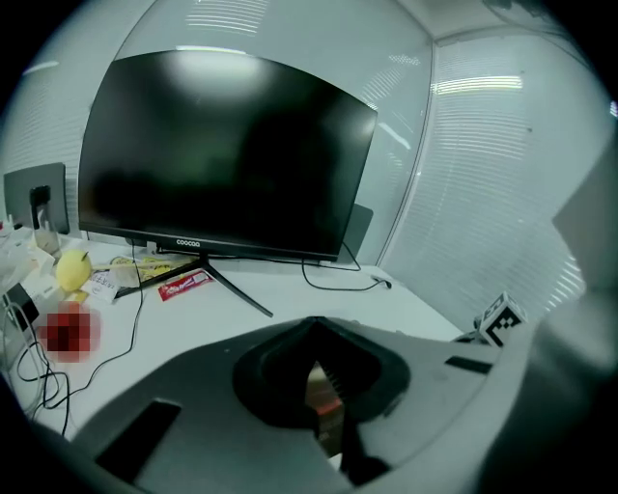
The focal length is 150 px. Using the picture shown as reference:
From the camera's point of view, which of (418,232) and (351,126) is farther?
(418,232)

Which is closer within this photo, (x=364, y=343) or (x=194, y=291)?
(x=364, y=343)

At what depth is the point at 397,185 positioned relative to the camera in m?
0.589

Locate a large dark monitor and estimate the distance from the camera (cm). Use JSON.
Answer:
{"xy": [222, 164], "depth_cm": 19.5}

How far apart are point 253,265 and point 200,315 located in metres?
0.218

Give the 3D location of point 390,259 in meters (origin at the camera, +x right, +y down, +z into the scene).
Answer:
(0.416, 0.065, 0.705)

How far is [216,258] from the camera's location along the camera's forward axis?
0.392 metres

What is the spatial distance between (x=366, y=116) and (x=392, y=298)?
53.6cm

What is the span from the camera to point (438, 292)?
472 millimetres

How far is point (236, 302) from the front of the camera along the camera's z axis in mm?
273

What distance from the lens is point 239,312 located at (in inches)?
10.02

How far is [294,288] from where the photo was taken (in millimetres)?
382

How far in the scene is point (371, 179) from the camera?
0.528m

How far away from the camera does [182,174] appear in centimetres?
17.6

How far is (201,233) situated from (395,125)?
2.525ft

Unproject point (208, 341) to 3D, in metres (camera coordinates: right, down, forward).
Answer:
(-0.161, 0.149, 0.177)

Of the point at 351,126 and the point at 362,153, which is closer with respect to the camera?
the point at 351,126

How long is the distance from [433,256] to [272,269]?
0.643m
